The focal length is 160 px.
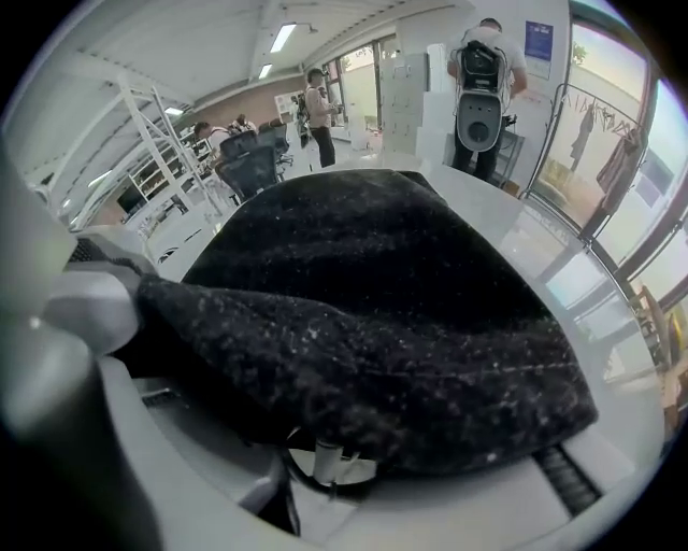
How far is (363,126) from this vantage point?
289.4 centimetres

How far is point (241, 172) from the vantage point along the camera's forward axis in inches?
41.75

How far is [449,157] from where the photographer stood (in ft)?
5.44

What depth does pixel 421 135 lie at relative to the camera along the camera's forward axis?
1.72m

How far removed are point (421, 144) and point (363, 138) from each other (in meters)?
1.89

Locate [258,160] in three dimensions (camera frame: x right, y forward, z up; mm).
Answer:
(-703, 1070, 882)

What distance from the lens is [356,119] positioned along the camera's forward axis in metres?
2.77

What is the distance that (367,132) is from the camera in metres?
3.00

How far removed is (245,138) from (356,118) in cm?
311.3

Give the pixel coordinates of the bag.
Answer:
(376, 313)

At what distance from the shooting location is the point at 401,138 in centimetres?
208.2

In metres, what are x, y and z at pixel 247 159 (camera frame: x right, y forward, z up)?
(-0.767, 1.012, 0.866)

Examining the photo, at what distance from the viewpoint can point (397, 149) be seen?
2.29 meters
